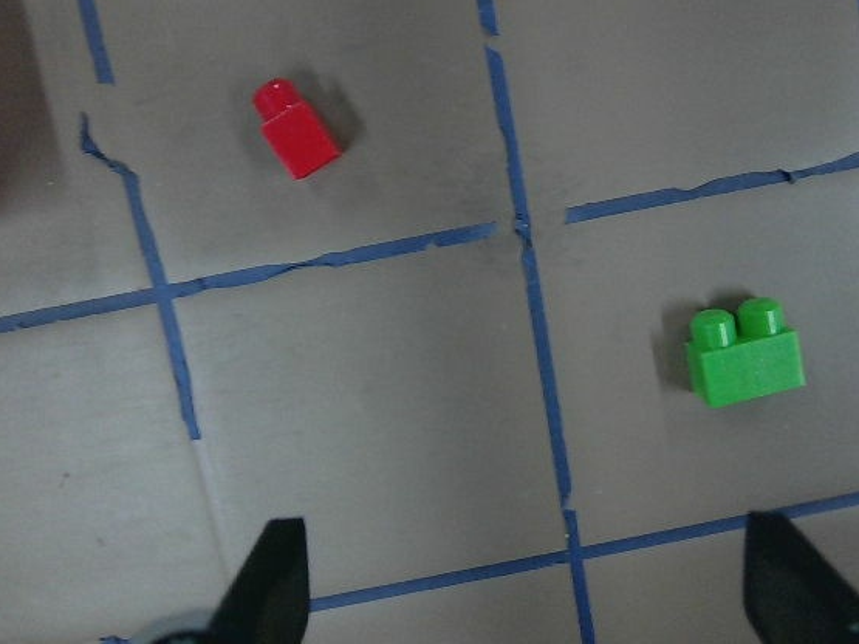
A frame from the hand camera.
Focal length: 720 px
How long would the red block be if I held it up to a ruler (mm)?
58

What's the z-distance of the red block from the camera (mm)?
421

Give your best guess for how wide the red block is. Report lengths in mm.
32

